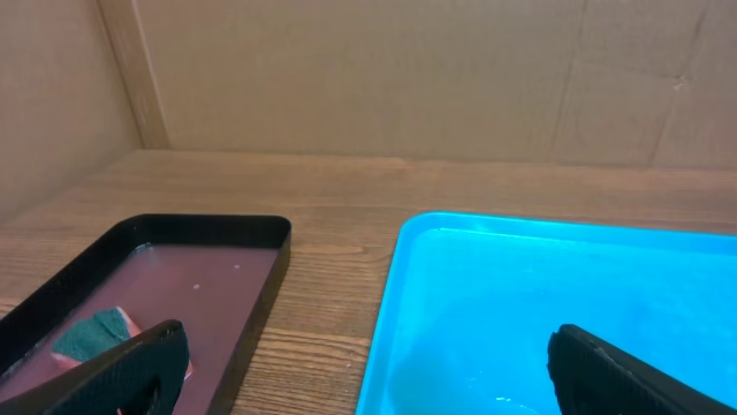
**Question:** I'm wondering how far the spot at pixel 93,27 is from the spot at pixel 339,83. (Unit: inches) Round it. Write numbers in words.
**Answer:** sixteen inches

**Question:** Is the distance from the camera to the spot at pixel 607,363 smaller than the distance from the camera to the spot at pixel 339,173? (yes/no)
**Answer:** yes

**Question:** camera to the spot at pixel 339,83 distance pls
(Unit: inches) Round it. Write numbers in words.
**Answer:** twenty-three inches

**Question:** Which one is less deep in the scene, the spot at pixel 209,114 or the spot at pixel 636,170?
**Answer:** the spot at pixel 636,170

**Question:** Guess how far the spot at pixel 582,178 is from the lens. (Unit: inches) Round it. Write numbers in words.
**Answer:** twenty-one inches

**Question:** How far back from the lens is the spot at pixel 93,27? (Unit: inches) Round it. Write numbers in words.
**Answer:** twenty-four inches

